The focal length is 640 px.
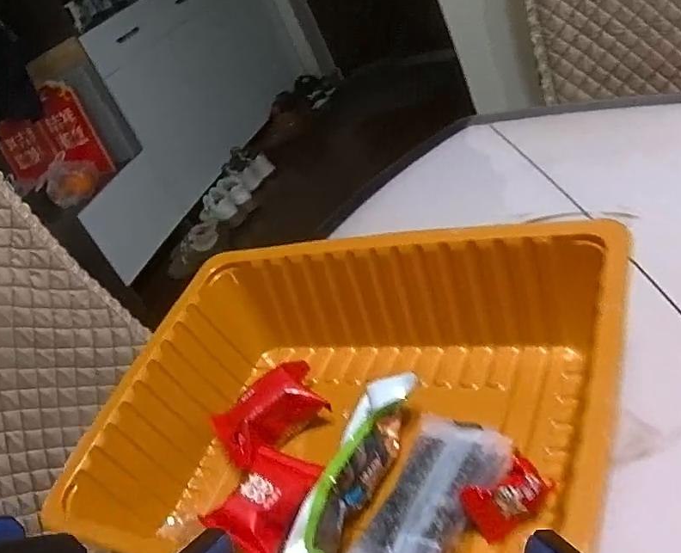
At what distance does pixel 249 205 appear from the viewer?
2434 millimetres

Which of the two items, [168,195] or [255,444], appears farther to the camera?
[168,195]

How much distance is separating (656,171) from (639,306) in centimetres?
15.0

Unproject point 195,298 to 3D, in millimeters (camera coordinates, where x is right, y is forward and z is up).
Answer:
(-94, 410, -12)

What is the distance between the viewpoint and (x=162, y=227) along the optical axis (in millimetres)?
2315

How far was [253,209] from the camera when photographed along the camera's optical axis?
2.431 meters

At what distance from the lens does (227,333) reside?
419mm

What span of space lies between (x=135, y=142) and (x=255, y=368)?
78.47 inches

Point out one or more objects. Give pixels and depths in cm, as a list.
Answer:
- orange plastic tray [425,244]: 34.9 cm

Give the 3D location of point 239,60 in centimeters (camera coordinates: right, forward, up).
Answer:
(-45.4, 274.7, 97.5)

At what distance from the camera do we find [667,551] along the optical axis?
0.227m

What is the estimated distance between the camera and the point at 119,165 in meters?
2.185

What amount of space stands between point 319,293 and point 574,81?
0.895 meters

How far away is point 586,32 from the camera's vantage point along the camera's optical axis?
40.31 inches

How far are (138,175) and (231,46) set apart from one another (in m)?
0.842

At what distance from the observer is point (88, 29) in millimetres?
2040

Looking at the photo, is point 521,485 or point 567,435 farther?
point 567,435

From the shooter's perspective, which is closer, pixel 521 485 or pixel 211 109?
pixel 521 485
